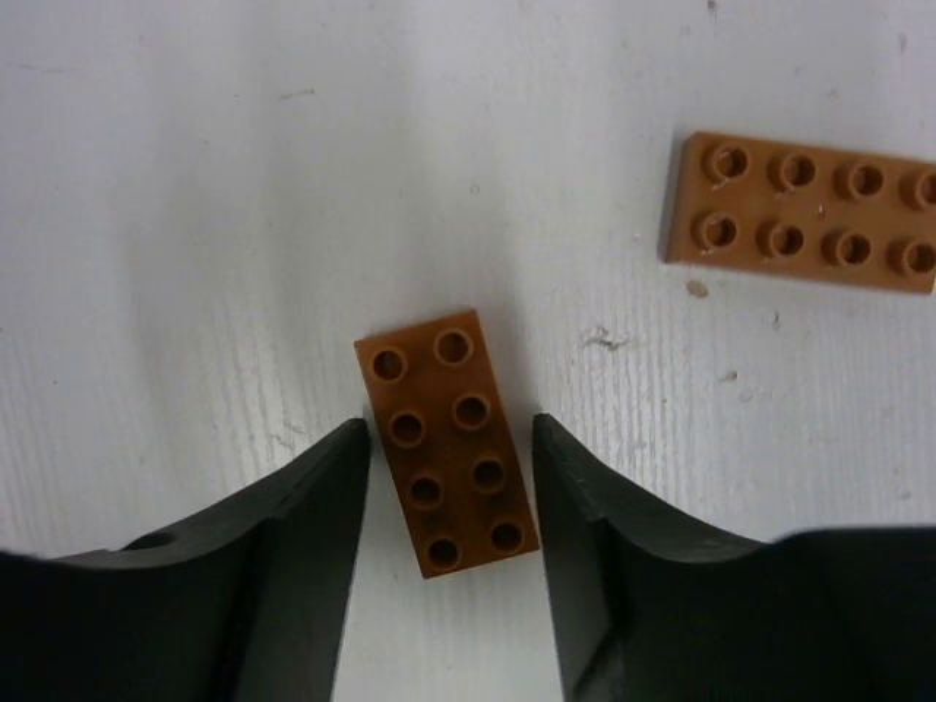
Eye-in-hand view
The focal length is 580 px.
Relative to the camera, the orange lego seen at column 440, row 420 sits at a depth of 14.5 centimeters.
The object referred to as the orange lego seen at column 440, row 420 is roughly 6.3 centimeters long.
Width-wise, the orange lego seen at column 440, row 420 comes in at 3.1 centimeters.
